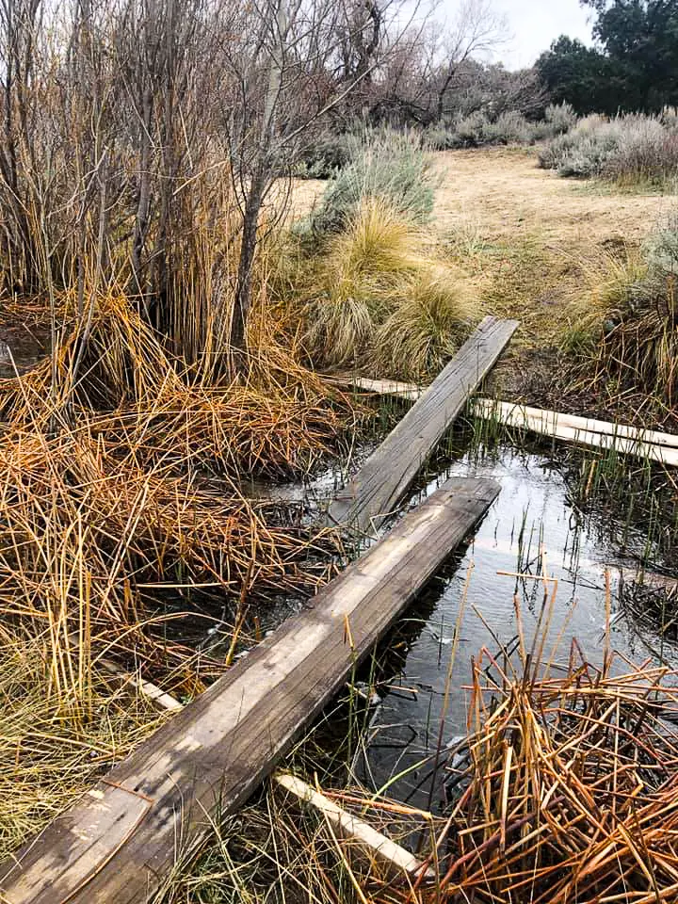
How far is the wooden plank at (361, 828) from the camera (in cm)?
176.3
